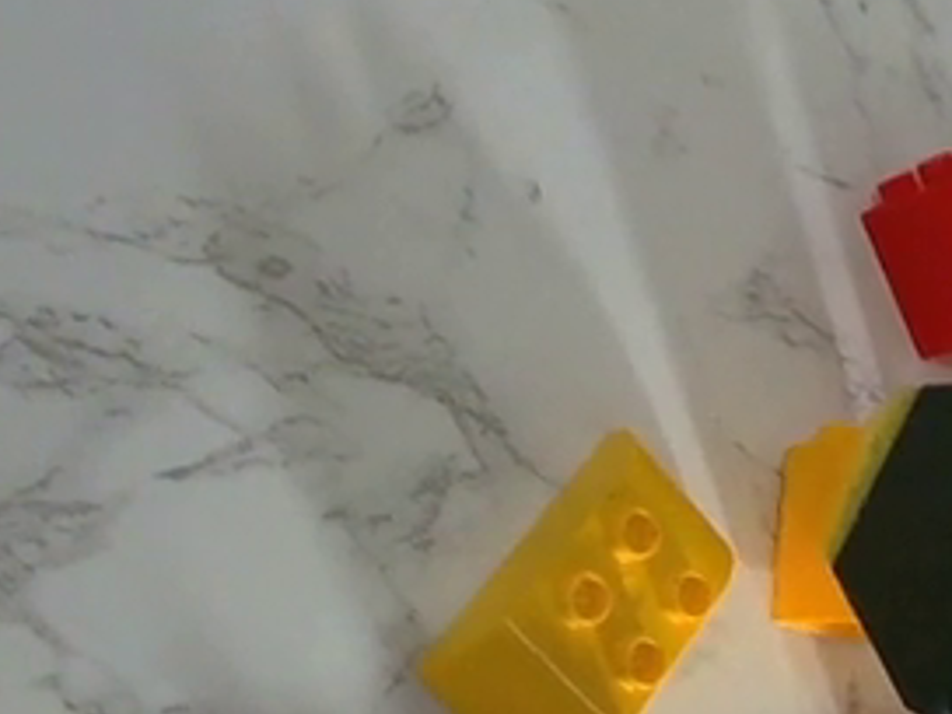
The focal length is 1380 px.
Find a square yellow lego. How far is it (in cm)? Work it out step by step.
Pixel: (565, 645)
Edge pixels: (513, 555), (664, 679)
Apparent span = sqrt((664 - 513)^2 + (679 - 555)^2) = 195 px
Physical span: about 3.5 cm
Distance from the camera = focal length * physical span / apparent span = 1380 * 3.5 / 195 = 24.8 cm
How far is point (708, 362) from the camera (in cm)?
29.1
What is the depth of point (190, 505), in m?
0.22
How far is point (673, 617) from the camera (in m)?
0.25
